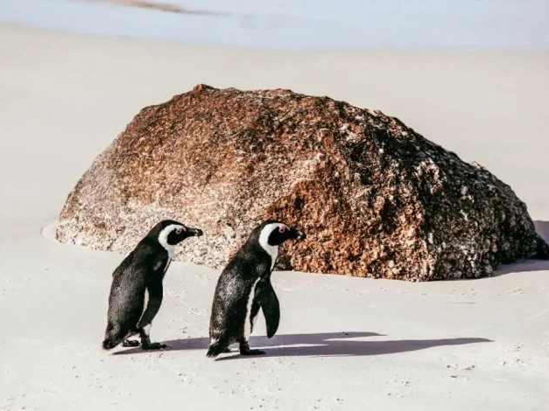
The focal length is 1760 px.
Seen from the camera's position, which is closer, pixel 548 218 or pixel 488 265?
pixel 488 265

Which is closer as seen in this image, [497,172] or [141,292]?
[141,292]

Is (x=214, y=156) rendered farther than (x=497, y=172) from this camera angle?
No

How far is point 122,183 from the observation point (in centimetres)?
1789

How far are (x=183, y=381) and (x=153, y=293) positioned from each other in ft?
4.50

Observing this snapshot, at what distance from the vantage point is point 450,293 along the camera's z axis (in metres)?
15.3

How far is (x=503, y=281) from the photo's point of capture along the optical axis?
16.2m

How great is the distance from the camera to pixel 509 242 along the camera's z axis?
706 inches

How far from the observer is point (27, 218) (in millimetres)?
21217

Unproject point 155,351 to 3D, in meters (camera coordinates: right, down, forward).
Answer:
(-0.80, 0.98, 11.82)

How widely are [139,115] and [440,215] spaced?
4161 mm

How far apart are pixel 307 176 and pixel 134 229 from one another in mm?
1897

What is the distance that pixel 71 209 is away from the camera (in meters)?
18.9

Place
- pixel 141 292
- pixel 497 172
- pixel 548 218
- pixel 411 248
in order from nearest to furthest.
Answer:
pixel 141 292 < pixel 411 248 < pixel 548 218 < pixel 497 172

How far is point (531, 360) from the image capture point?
11.4 m

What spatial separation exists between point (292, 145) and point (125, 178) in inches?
77.0

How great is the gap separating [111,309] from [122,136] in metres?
7.54

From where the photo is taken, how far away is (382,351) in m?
11.7

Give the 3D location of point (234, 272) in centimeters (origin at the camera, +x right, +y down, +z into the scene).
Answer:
(-27, 44, 1166)

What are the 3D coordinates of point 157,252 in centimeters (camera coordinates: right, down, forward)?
(-80, 32, 1203)

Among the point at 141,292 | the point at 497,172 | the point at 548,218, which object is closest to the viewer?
the point at 141,292

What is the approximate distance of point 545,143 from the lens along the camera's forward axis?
36.1 metres

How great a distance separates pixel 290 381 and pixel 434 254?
5.99m
